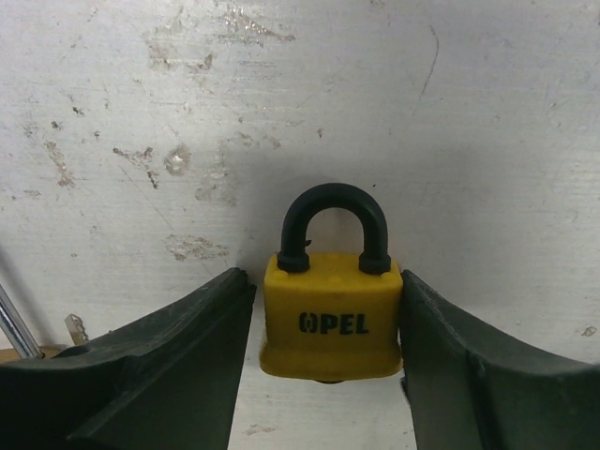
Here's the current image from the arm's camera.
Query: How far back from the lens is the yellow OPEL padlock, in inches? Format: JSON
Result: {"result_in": 4.8}
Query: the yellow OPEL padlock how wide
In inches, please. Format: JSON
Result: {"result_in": 1.7}
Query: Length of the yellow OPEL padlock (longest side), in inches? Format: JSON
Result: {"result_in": 2.5}
